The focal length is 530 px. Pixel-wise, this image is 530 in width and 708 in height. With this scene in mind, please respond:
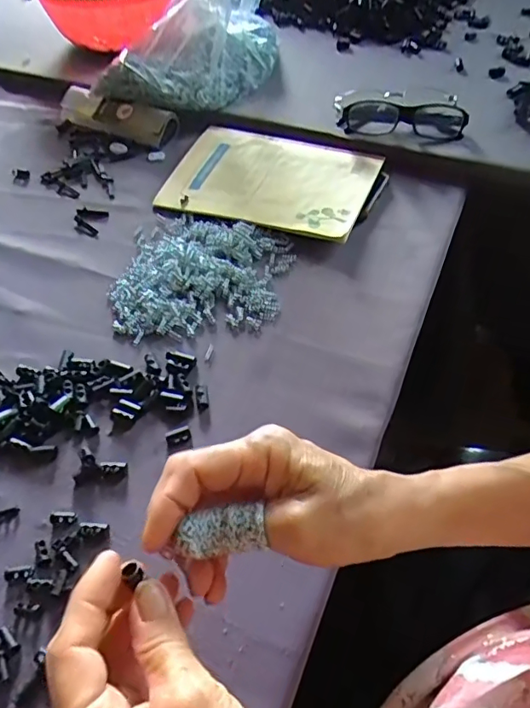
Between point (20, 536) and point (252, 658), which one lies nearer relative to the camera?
point (252, 658)

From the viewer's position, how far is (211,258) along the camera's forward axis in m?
0.489

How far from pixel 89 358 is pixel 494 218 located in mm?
409

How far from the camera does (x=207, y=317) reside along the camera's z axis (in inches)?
17.82

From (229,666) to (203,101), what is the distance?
0.589 m

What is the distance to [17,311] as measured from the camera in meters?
0.474

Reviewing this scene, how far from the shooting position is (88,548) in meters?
0.336

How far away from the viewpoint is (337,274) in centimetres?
48.2

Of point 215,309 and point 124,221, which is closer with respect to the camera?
point 215,309

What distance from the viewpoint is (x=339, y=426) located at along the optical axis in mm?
385

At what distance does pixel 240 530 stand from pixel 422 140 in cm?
49.2

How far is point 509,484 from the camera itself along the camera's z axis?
10.85 inches

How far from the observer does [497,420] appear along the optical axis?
2.551 ft

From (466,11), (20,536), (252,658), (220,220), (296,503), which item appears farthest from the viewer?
(466,11)

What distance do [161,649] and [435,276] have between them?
0.384 meters

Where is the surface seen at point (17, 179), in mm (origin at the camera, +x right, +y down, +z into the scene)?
(-282, -199, 607)

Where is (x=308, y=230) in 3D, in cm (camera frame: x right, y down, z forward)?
(4.2, -11.7, 50.5)

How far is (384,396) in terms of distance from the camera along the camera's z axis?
400 mm

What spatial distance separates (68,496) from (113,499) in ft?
0.100

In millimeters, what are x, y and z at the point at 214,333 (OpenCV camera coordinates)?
(-42, -17, 443)

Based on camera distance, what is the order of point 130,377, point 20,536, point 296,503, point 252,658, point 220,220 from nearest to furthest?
point 296,503 < point 252,658 < point 20,536 < point 130,377 < point 220,220

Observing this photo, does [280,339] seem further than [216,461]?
Yes

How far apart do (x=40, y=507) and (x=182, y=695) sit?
0.676 ft
